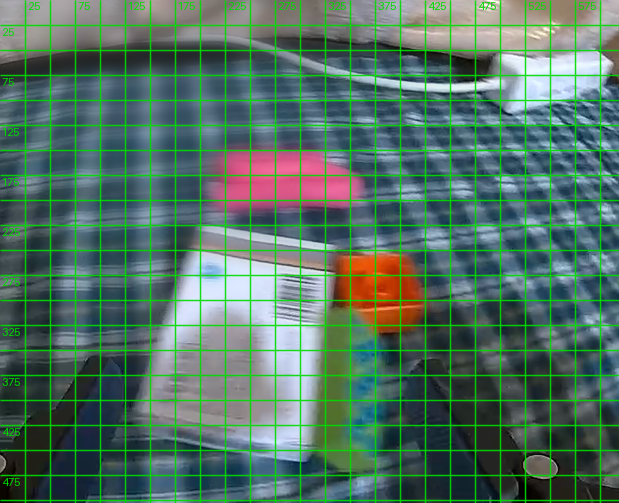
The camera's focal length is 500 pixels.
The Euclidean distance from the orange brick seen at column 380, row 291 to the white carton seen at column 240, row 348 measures 0.068 m.
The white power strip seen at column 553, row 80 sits 0.401 m from the camera.
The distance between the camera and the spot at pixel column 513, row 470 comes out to 0.077 m.
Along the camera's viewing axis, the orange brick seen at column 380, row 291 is 0.220 m out.
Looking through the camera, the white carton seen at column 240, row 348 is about 0.189 m away.
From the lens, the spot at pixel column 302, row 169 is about 0.271 m away.
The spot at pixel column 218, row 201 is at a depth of 0.262 m.
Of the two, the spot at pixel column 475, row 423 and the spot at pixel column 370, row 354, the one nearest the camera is the spot at pixel column 475, row 423.
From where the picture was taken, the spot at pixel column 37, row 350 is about 0.193 m away.
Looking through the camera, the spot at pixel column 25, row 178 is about 0.265 m away.
